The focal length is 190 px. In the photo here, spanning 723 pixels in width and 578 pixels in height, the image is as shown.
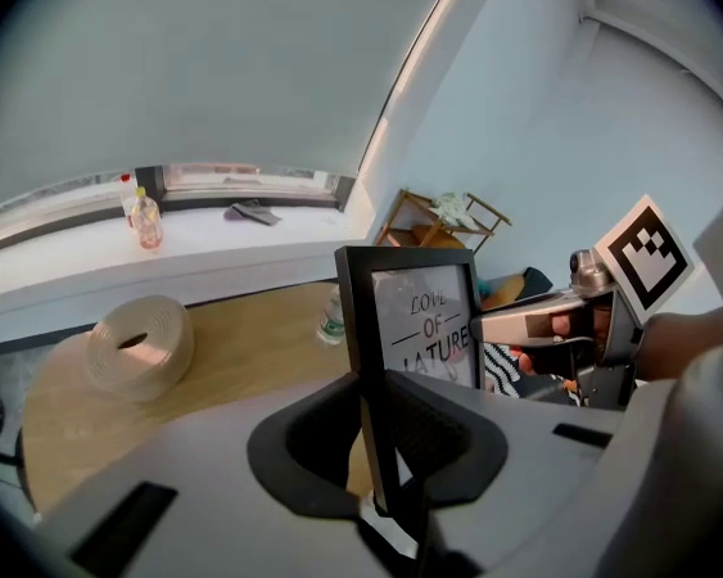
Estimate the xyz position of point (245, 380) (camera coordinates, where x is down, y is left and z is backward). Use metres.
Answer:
(0.204, 0.256, -0.379)

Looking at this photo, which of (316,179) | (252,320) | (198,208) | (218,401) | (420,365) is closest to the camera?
(420,365)

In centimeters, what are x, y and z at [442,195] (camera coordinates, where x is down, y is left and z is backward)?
(-57.0, -49.2, -105.3)

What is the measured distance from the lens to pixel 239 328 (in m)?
0.45

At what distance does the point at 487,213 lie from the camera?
1395 mm

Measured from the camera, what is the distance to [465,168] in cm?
100.4

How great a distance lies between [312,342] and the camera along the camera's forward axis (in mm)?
498

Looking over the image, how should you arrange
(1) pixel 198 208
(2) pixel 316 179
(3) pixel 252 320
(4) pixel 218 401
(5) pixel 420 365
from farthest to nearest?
1. (2) pixel 316 179
2. (1) pixel 198 208
3. (3) pixel 252 320
4. (4) pixel 218 401
5. (5) pixel 420 365

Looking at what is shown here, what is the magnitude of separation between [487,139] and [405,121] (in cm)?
57.8

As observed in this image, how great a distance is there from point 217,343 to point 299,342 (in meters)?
0.20

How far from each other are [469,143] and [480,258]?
1163 millimetres

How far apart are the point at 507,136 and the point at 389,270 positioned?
1.60 metres

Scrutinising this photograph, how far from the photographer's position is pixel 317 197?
113.2 centimetres

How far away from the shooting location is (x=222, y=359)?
386mm

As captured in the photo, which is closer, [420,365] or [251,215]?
[420,365]

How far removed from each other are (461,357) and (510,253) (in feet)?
6.18

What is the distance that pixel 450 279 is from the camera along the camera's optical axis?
14.9 centimetres

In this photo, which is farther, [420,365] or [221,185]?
[221,185]

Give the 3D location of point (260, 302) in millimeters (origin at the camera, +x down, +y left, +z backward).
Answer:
(40, 284, -516)

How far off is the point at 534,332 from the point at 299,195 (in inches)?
47.73

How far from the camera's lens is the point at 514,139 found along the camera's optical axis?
937mm

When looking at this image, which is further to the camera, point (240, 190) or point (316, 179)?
point (316, 179)

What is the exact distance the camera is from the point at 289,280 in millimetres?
1054
